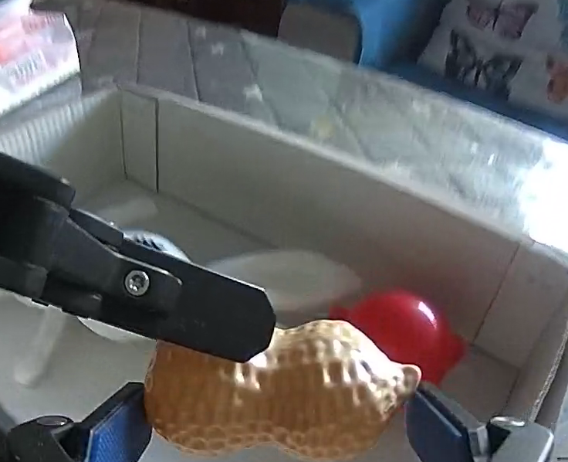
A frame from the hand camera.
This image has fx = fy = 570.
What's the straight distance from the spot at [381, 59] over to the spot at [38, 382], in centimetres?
123.7
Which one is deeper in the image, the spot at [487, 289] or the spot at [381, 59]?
spot at [381, 59]
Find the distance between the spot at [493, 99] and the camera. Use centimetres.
133.2
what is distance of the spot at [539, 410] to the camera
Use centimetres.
17.5
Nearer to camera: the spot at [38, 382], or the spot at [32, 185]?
spot at [32, 185]
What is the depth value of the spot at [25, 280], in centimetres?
9.1
